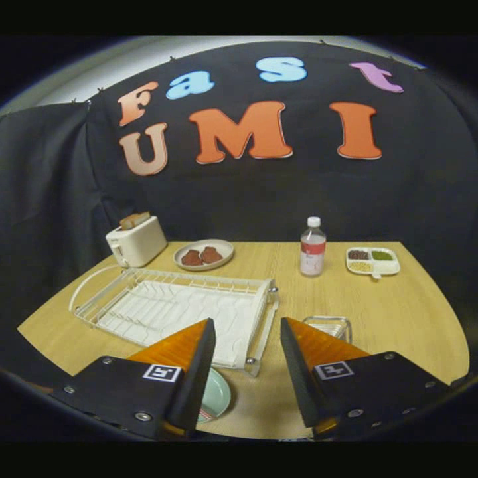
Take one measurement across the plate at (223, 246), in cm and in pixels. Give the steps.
Real size ≈ 20.7 cm
Edges: (174, 261), (233, 249)
Apparent size = √((233 - 174)² + (261 - 249)²) = 60 px
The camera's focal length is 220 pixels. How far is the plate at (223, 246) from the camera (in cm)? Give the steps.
Depth = focal length · real size / apparent size = 220 · 20.7 / 60 = 75.9 cm
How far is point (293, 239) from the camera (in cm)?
83.1
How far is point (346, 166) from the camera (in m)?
0.64
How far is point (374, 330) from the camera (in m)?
0.35
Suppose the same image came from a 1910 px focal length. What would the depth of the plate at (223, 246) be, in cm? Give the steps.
Depth = focal length · real size / apparent size = 1910 · 20.7 / 60 = 659.0 cm
